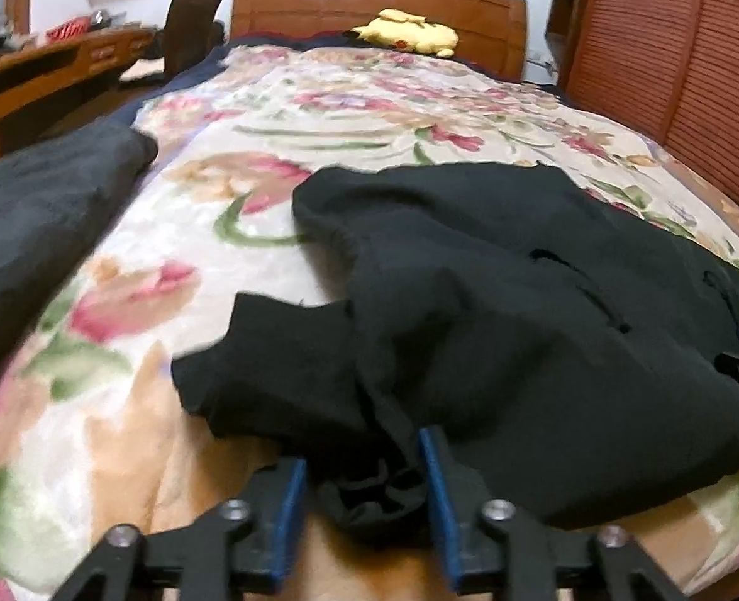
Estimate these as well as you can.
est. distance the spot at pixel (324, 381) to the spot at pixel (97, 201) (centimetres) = 25.4
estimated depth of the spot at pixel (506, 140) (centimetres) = 60.8
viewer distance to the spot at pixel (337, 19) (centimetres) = 148.4
